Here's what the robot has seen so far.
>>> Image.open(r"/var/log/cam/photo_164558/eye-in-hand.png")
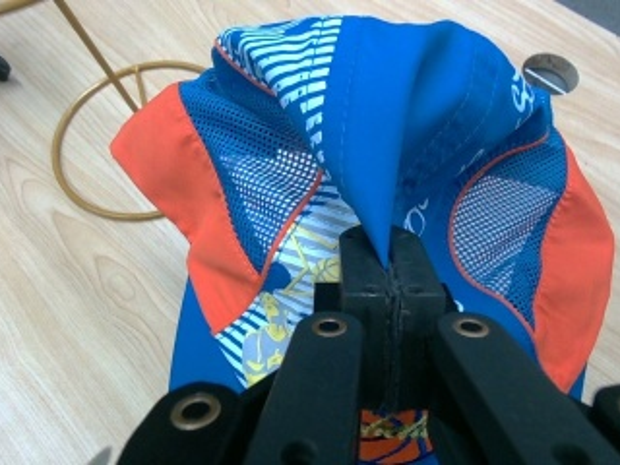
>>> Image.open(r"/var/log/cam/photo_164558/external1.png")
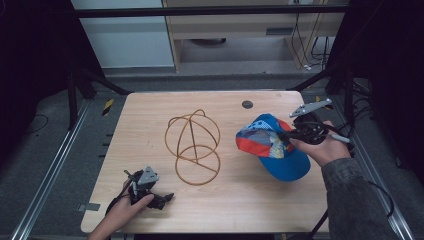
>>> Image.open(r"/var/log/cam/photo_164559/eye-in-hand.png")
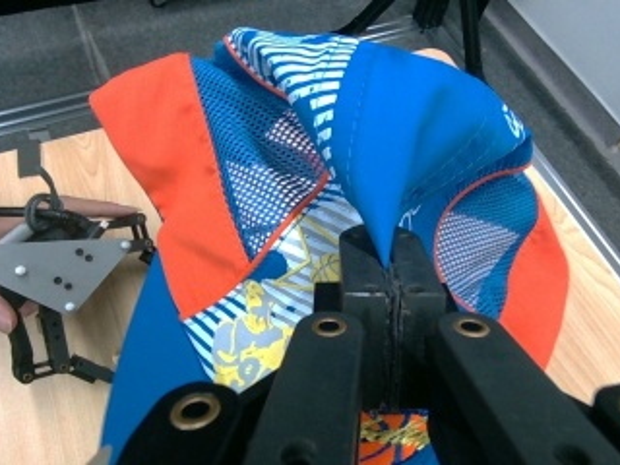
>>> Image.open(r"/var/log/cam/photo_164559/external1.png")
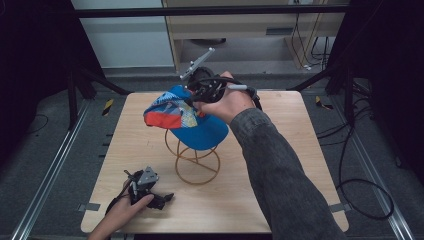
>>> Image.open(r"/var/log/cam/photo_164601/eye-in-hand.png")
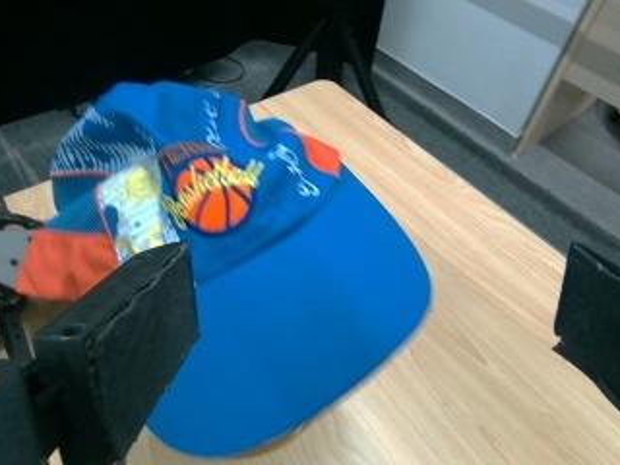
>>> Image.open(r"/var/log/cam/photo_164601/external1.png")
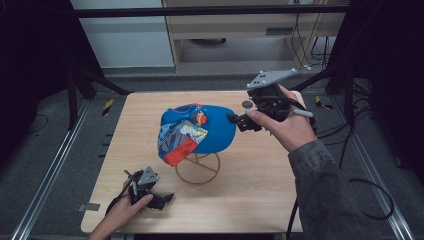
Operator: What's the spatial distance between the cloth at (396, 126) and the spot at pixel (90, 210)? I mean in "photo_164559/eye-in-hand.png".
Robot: Somewhere around 31.0 cm.
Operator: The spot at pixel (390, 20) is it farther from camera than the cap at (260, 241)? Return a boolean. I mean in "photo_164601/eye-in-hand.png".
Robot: true
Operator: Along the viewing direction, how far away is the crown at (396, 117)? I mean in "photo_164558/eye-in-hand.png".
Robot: Roughly 9.8 cm.
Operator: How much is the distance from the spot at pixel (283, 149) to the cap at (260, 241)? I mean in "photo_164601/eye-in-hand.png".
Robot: Around 4.8 cm.
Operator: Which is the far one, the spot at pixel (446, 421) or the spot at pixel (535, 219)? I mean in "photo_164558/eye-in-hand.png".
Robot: The spot at pixel (535, 219) is more distant.
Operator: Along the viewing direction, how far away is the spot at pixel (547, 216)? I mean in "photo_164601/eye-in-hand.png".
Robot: The camera is 132.6 cm from the spot at pixel (547, 216).
